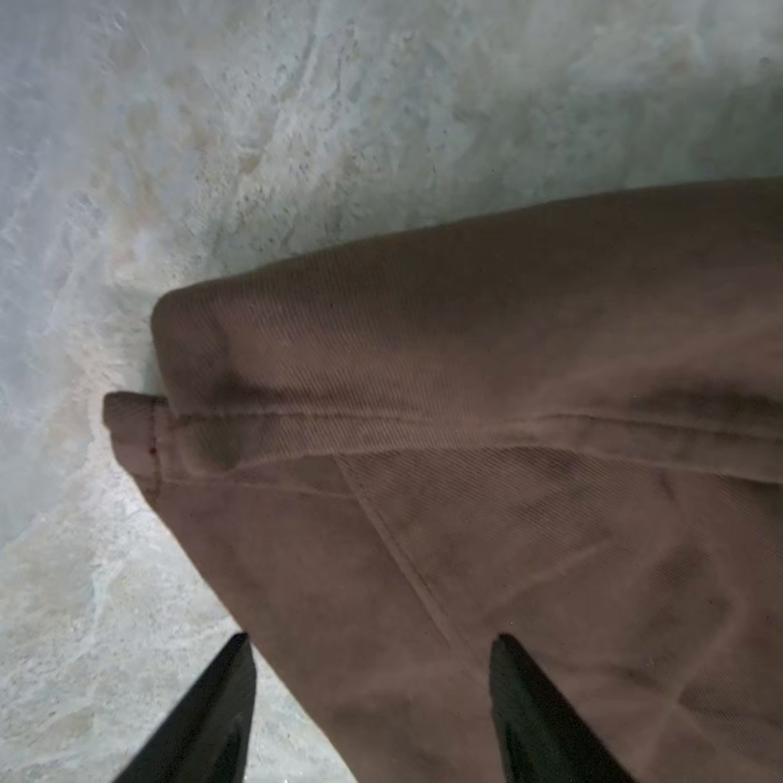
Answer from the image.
Input: If the end effector wanted to touch the brown cloth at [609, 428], how should it shift along each of its own axes, in centimeters?
Output: 7.5 cm right, 2.1 cm up, 5.5 cm forward
